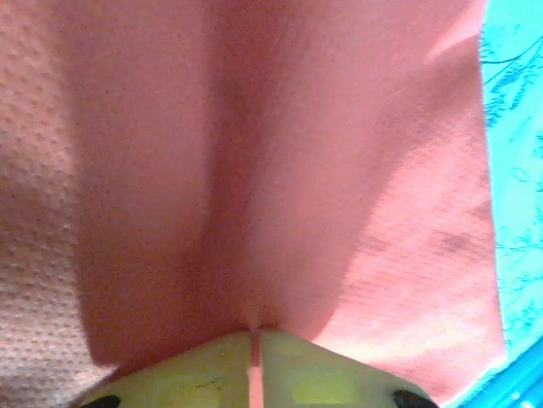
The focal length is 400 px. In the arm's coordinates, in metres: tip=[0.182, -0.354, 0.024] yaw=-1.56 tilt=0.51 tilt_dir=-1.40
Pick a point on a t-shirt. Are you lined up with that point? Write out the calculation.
T-shirt: pixel (225, 110)
Going straight down, the gripper lands at: (256, 350)
Gap right in the picture ≈ -0.002 m
Gap up in the picture ≈ 0.055 m
Picture right, in the arm's axes = (cos(yaw), sin(yaw)) = (cos(-1.56), sin(-1.56)) = (0.011, -1.000)
Picture up, in the arm's axes = (-sin(yaw), cos(yaw)) = (1.000, 0.011)
Move = gap right · picture right + gap up · picture up = -0.002 · (0.011, -1.000) + 0.055 · (1.000, 0.011) = (0.055, 0.003) m
New position = tip + move = (0.182, -0.354) + (0.055, 0.003) = (0.237, -0.351) m
Distance to move = √(0.055² + 0.003²) = 0.055 m
Lined up (within 0.02 m)? 0.055 ≥ 0.02, so no
